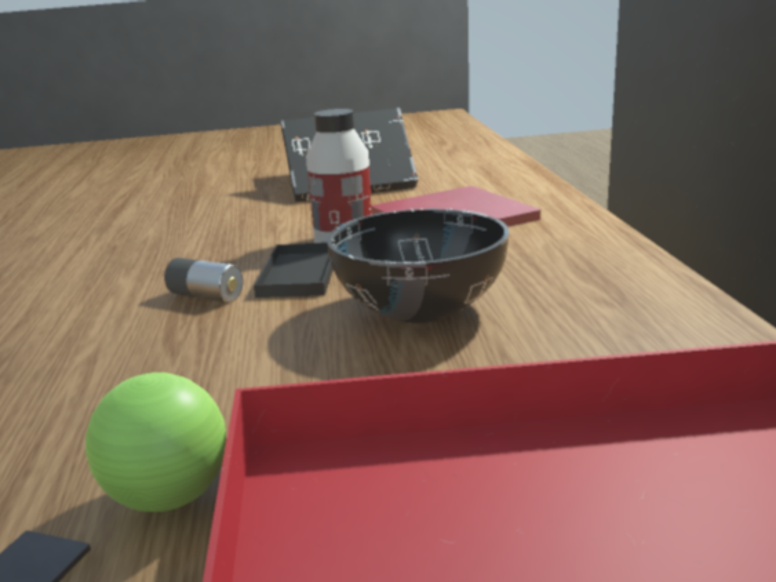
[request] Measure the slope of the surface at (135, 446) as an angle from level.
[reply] 63 degrees
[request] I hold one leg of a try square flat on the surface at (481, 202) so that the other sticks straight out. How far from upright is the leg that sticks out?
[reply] 0 degrees
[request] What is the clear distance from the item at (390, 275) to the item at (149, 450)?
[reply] 0.144 meters
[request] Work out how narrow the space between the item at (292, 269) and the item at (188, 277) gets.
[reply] 0.008 meters
